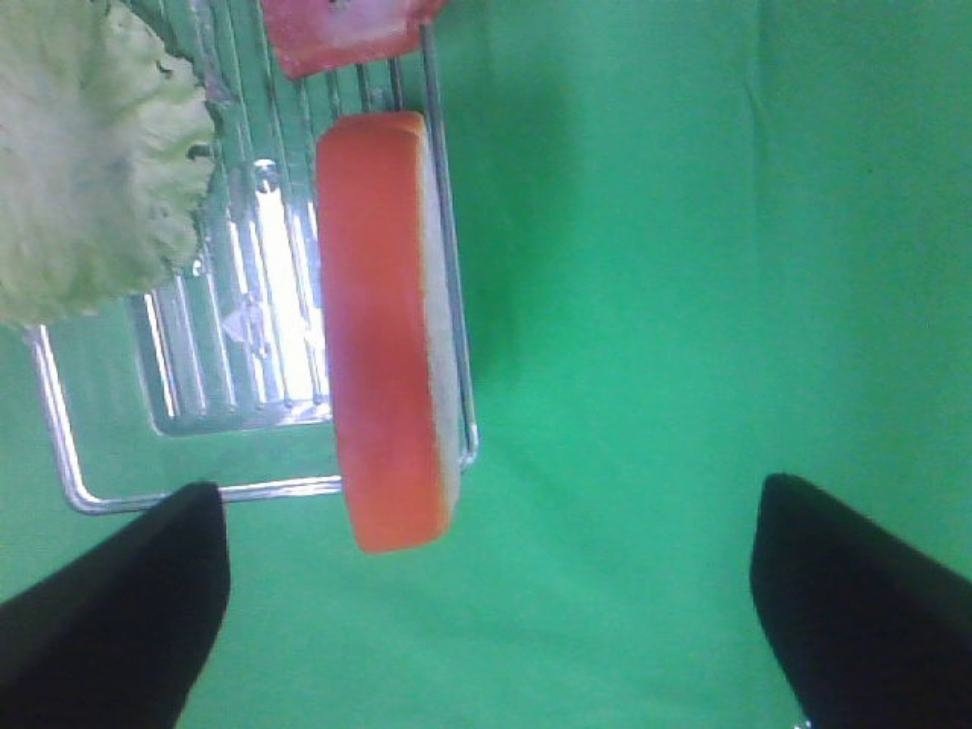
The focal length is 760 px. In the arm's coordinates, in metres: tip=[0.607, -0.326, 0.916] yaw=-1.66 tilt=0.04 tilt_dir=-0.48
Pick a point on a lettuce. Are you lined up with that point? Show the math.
Lettuce: at (107, 117)
Going straight down, the gripper lands at: (469, 277)
Error right in the picture ≈ -0.122 m
Error up in the picture ≈ 0.054 m
Picture right, in the arm's axes = (cos(yaw), sin(yaw)) = (cos(-1.66), sin(-1.66)) = (-0.089, -0.996)
Picture up, in the arm's axes = (-sin(yaw), cos(yaw)) = (0.996, -0.089)
Move = error right · picture right + error up · picture up = -0.122 · (-0.089, -0.996) + 0.054 · (0.996, -0.089) = (0.065, 0.117) m
Goal = tip + move = (0.607, -0.326) + (0.065, 0.117) = (0.672, -0.209) m
Distance to move = √(0.065² + 0.117²) = 0.134 m
Lined up (within 0.02 m)? 0.134 ≥ 0.02, so no
